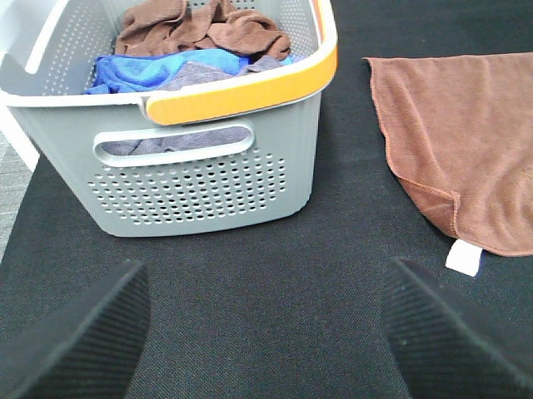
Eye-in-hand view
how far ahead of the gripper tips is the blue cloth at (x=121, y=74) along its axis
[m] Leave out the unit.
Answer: 0.396
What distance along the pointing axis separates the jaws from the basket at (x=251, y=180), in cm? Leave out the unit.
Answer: 24.5
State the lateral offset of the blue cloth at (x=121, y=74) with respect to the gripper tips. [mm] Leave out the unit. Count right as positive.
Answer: -162
